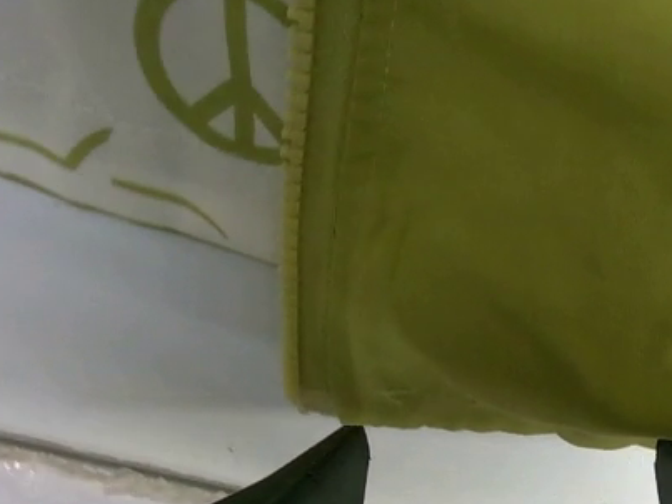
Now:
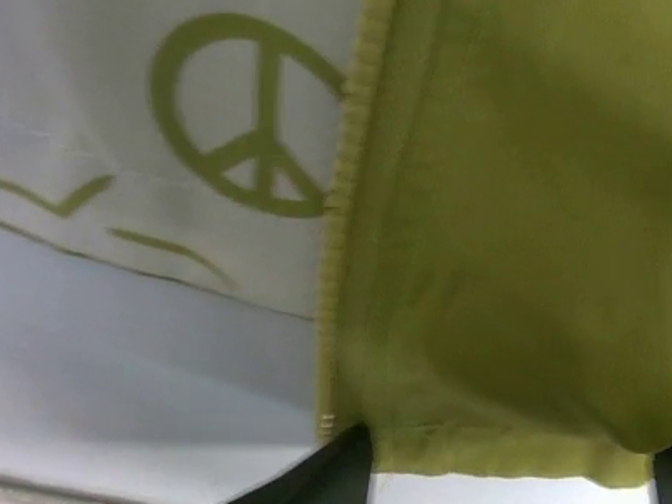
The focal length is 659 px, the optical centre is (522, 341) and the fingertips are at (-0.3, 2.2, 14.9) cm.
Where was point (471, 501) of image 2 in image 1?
[473, 471]
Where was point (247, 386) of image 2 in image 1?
[247, 342]
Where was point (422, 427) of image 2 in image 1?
[392, 391]
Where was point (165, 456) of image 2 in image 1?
[180, 420]
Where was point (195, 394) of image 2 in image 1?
[201, 352]
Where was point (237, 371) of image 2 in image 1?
[236, 326]
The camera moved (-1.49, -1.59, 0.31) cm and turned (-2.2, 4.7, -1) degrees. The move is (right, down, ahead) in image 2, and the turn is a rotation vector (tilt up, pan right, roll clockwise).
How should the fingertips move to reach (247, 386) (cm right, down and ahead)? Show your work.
Same point in image 1: (247, 342)
Lens distortion: small
Corrected for the turn = (247, 342) rotated by (2.2, -4.7, 1) degrees = (181, 311)
Shift in y = 311 − 386 = -75 px
Pixels from centre = 311 − 341 = -30 px
Depth = (focal length × move down − pixels from centre × move ahead) ÷ shift = (659 × (-1.59) − (-30) × 0.31) ÷ (-75) = (-1047.81 − (-9.3)) ÷ (-75) = -1038.51 ÷ (-75) = 13.8 cm
Right of the camera = (x − centre x) × depth ÷ focal length = (247 − 522) × 13.8 ÷ 659 = -5.8 cm
Down from the camera = (y − centre y) × depth ÷ focal length = (386 − 341) × 13.8 ÷ 659 = 0.9 cm
From the fingertips = (right, down, depth) − fingertips = (-5.8, 0.9, 13.8) − (-0.3, 2.2, 14.9) = (-5.5, -1.3, -1.1) cm
Between the fingers? no
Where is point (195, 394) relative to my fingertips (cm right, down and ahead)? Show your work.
Same point in image 1: (201, 352)
Lens distortion: small
Corrected for the turn = (201, 352) rotated by (2.2, -4.7, 1) degrees = (131, 320)
Shift in y = 320 − 394 = -74 px
Pixels from centre = 320 − 341 = -21 px
Depth = (focal length × move down − pixels from centre × move ahead) ÷ shift = (659 × (-1.59) − (-21) × 0.31) ÷ (-74) = (-1047.81 − (-6.51)) ÷ (-74) = -1041.3 ÷ (-74) = 14.1 cm
Right of the camera = (x − centre x) × depth ÷ focal length = (195 − 522) × 14.1 ÷ 659 = -7.0 cm
Down from the camera = (y − centre y) × depth ÷ focal length = (394 − 341) × 14.1 ÷ 659 = 1.1 cm
From the fingertips = (right, down, depth) − fingertips = (-7.0, 1.1, 14.1) − (-0.3, 2.2, 14.9) = (-6.7, -1.1, -0.8) cm
Between the fingers? no
